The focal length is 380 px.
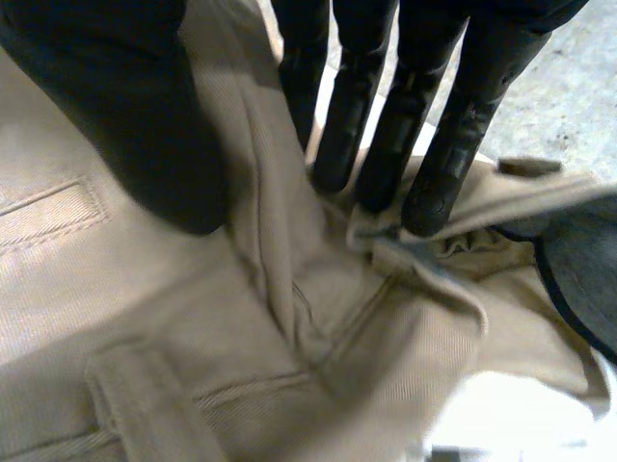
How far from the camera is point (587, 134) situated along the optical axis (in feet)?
1.711

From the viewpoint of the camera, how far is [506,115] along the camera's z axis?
22.50 inches

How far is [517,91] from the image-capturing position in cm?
55.6

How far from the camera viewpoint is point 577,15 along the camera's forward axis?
0.498m

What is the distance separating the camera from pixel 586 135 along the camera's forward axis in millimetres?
522

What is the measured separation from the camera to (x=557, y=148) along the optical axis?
21.47 inches

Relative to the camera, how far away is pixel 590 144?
0.523 m

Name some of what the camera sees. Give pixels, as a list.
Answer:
- shorts (261, 192)

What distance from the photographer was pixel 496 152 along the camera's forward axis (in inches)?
23.23
